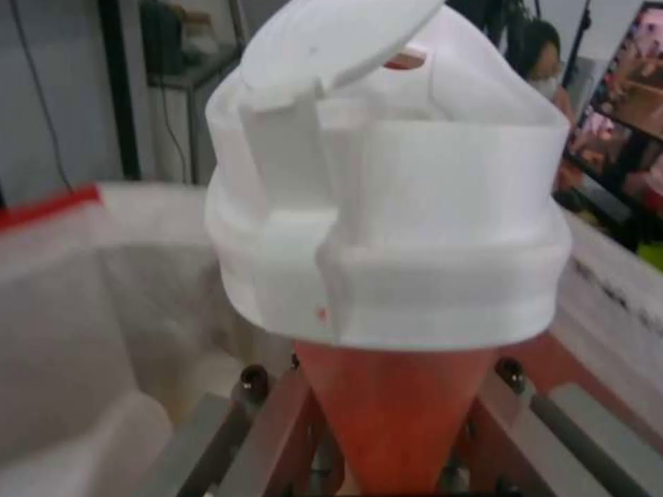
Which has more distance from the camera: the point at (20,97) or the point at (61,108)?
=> the point at (61,108)
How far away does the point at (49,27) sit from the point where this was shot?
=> approximately 77.2cm
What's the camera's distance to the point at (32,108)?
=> approximately 73.6cm
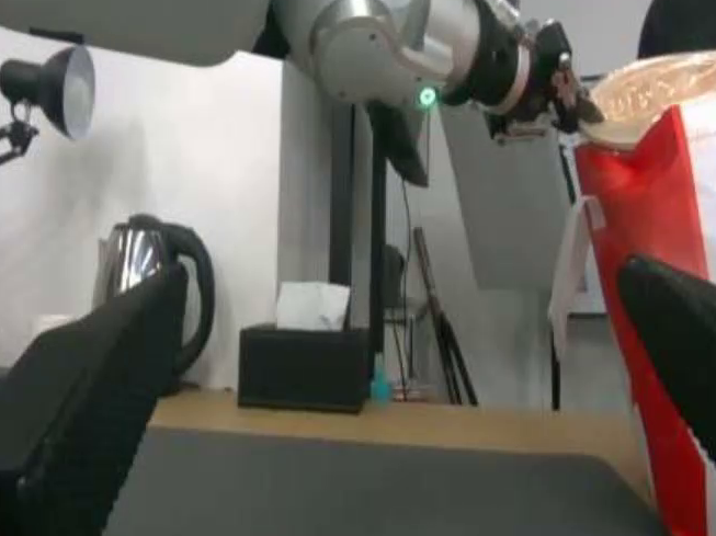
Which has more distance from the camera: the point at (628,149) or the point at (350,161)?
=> the point at (350,161)
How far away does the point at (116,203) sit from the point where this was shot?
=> approximately 104.3cm
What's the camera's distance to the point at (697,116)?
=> approximately 38.6cm
